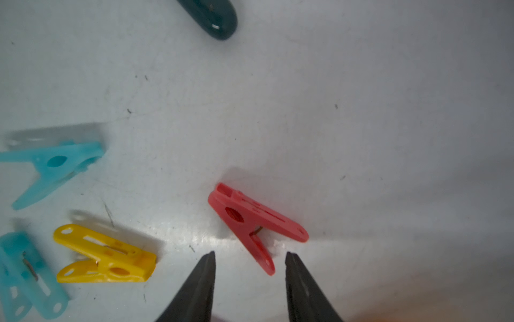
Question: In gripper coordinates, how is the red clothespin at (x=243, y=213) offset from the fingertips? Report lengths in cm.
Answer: left 0.5 cm; up 2.5 cm; forward 0.8 cm

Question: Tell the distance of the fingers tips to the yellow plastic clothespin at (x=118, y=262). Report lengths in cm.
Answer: 7.4 cm

